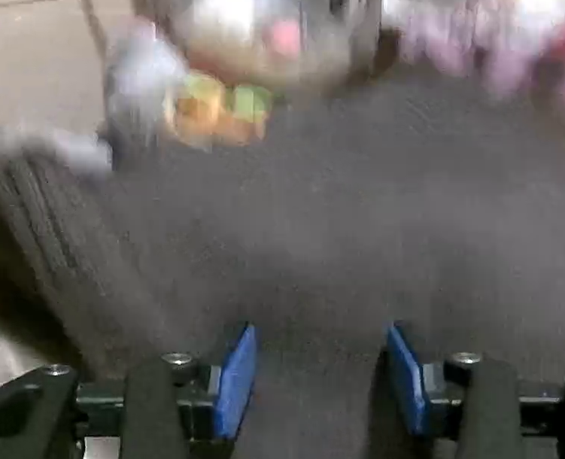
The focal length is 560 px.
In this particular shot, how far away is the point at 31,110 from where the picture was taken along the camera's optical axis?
19.75 inches

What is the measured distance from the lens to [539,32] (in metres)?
0.41

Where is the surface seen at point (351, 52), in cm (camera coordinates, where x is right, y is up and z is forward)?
(5.5, 14.3, 43.3)

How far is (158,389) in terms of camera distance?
0.09 meters

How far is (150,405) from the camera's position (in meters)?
0.09

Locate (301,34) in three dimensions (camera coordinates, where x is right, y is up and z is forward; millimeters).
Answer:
(13, 139, 385)

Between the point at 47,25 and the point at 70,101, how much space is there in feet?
0.27

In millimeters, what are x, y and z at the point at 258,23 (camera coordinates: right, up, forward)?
(-18, 144, 375)

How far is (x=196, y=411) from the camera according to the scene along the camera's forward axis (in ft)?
0.31

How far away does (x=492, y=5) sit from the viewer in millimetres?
437

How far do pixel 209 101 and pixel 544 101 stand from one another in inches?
10.85

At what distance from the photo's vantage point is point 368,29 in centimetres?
44.8

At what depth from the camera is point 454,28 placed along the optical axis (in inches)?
18.37

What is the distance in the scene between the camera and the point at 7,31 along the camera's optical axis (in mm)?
457

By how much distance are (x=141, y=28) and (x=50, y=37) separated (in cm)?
13.4

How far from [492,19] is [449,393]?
1.412 ft
